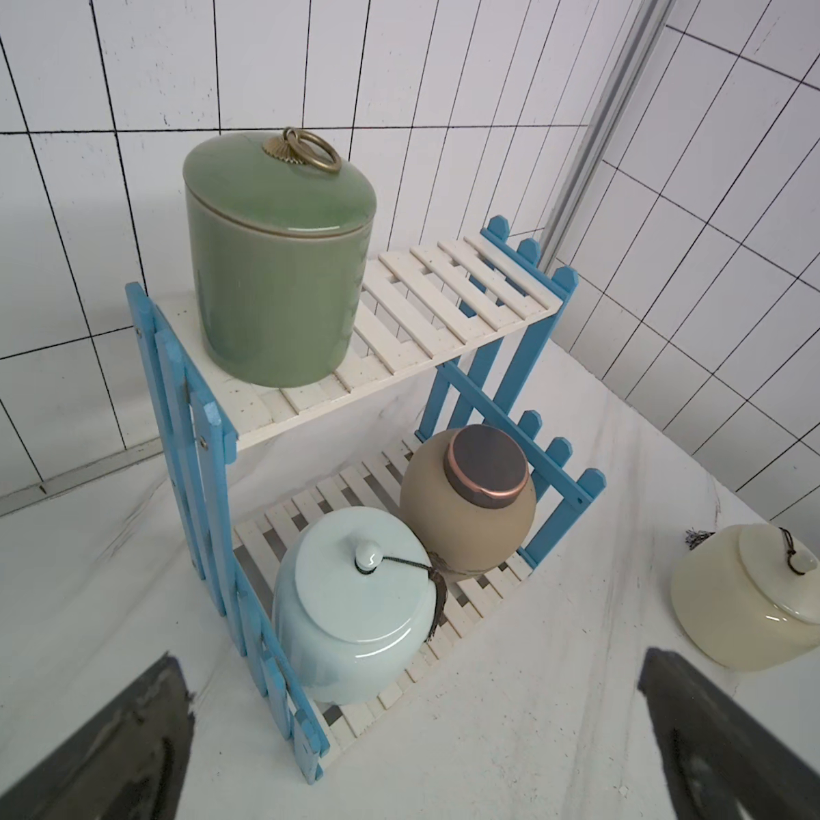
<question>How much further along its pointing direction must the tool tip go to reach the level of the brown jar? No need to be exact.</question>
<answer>24 cm</answer>
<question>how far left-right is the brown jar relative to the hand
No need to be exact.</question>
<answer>5 cm to the right</answer>
